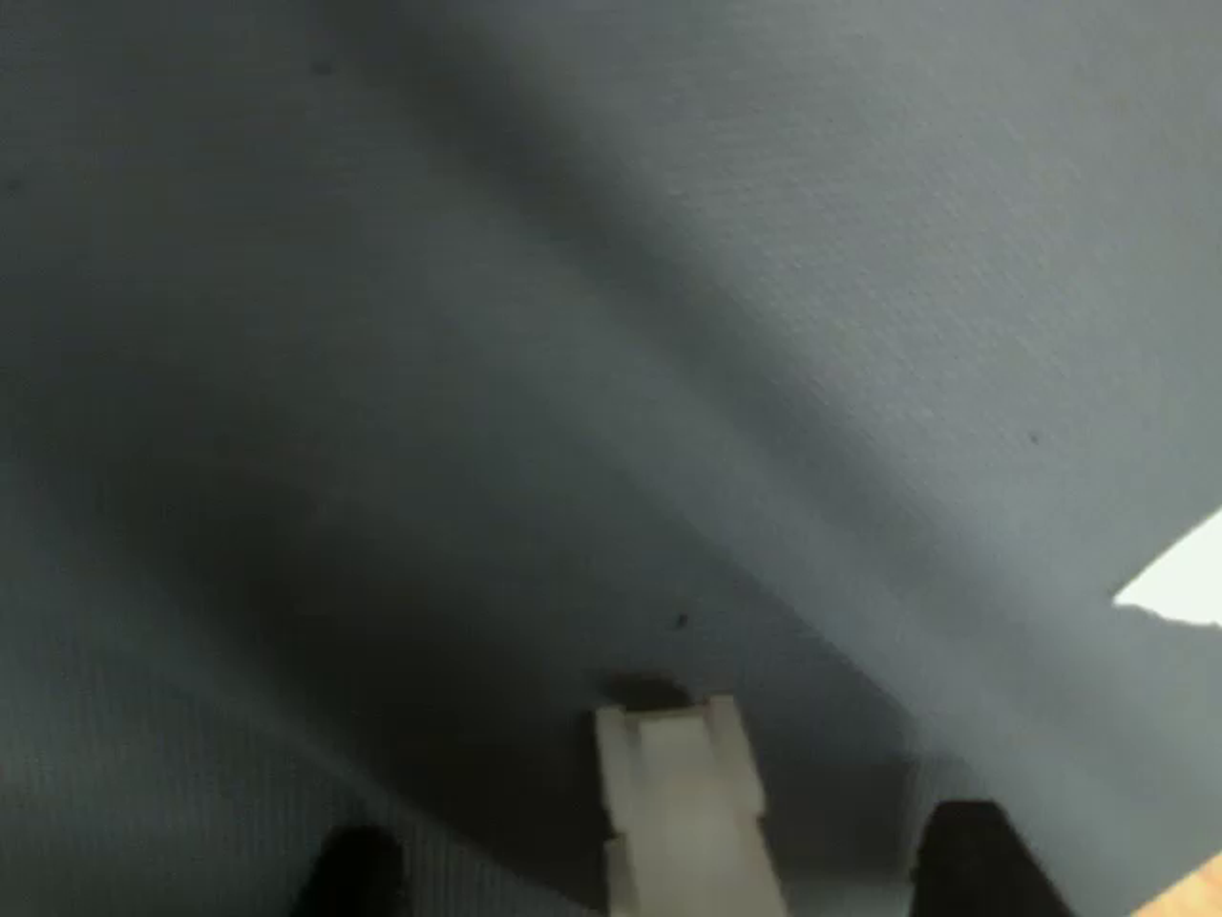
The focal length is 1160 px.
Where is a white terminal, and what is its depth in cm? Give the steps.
Pixel: (680, 782)
Edge pixels: (610, 817), (762, 806)
Apparent size = √((762 − 610)² + (817 − 806)²) = 152 px
Physical size ≈ 1.2 cm
Depth = focal length × physical size ÷ apparent size = 1160 × 1.2 ÷ 152 = 9.2 cm
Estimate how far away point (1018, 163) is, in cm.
8.5
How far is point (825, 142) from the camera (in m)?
0.082
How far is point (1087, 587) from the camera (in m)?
0.102
